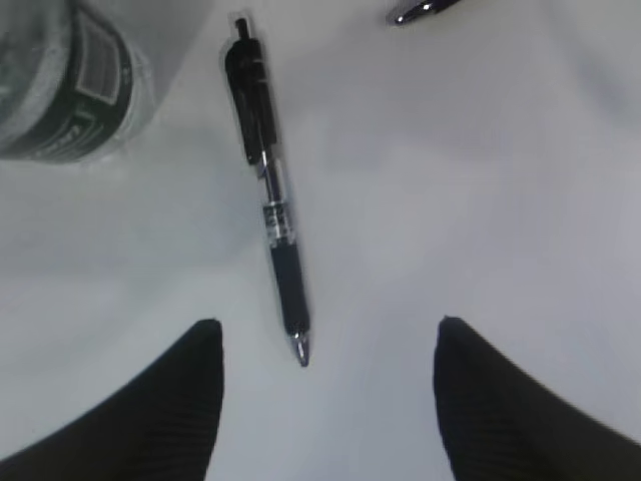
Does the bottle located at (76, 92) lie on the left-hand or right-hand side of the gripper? Left
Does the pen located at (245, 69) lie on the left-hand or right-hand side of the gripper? Left
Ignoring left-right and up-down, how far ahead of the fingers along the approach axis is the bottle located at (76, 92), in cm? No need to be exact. 4cm
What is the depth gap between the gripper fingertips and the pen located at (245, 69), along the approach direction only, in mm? 107mm
